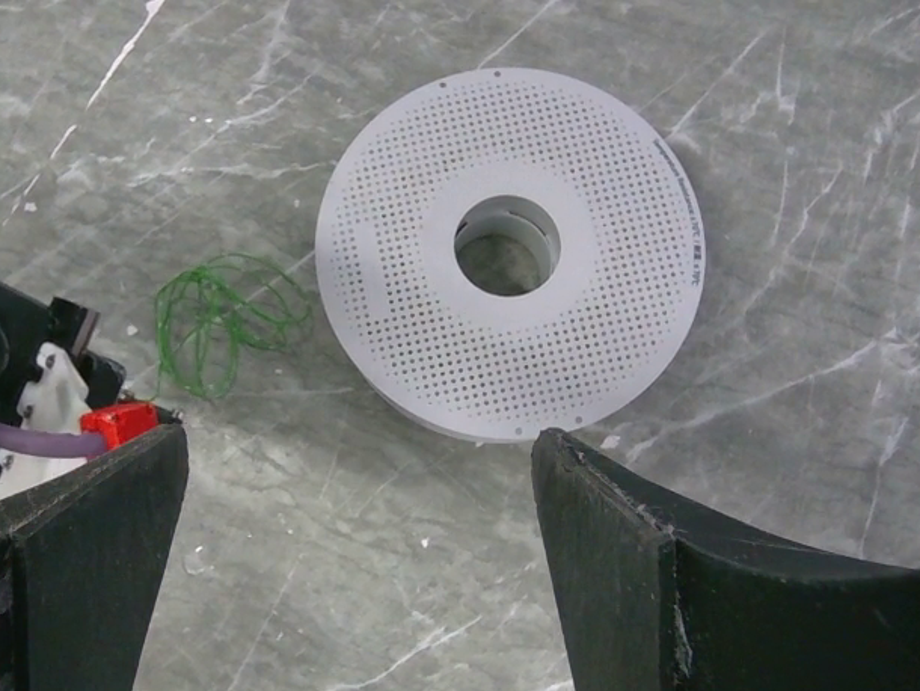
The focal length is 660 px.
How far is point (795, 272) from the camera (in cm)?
39.3
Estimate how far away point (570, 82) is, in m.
0.350
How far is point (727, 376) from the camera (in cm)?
38.6
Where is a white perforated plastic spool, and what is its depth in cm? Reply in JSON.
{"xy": [498, 368], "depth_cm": 32.8}
